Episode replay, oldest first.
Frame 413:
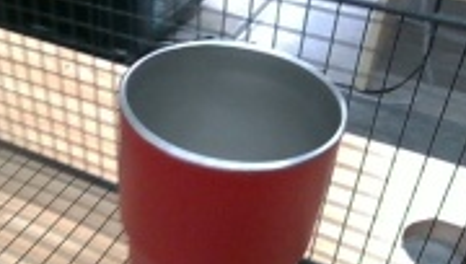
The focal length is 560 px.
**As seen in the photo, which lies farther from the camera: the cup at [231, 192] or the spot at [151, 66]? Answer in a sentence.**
Between the cup at [231, 192] and the spot at [151, 66], the greater distance from the camera belongs to the spot at [151, 66].

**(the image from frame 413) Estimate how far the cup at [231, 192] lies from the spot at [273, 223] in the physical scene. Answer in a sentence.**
The vector from the spot at [273, 223] to the cup at [231, 192] has a length of 23 millimetres.

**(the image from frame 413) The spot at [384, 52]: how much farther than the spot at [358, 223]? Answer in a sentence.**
Subtracting the depth of the spot at [358, 223] from that of the spot at [384, 52] gives 1432 millimetres.

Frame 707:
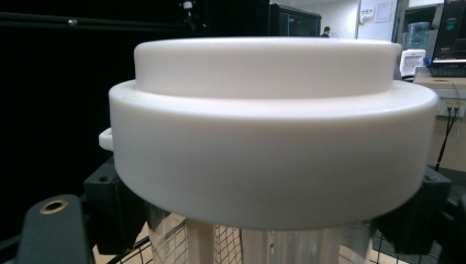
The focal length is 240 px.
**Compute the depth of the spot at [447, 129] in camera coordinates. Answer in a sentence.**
The estimated depth of the spot at [447, 129] from the camera is 1123 millimetres.

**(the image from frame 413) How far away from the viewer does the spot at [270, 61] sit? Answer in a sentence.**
The distance from the camera to the spot at [270, 61] comes out to 244 millimetres.

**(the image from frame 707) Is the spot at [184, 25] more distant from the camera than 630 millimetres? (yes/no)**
yes

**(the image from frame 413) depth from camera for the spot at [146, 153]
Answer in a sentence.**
The picture puts the spot at [146, 153] at a depth of 190 millimetres.

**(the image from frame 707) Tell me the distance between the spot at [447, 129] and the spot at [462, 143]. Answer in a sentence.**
The spot at [447, 129] and the spot at [462, 143] are 95 millimetres apart.

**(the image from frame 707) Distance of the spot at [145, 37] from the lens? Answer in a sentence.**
Seen from the camera, the spot at [145, 37] lies at a depth of 1025 millimetres.

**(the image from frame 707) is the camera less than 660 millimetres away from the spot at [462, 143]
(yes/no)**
no

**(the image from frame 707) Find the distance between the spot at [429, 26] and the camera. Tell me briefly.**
The depth of the spot at [429, 26] is 3628 millimetres.

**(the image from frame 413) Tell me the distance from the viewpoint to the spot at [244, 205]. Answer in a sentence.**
The z-distance from the camera to the spot at [244, 205] is 190 millimetres.

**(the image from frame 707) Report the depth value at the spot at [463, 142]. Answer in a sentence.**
From the lens, the spot at [463, 142] is about 1121 millimetres away.

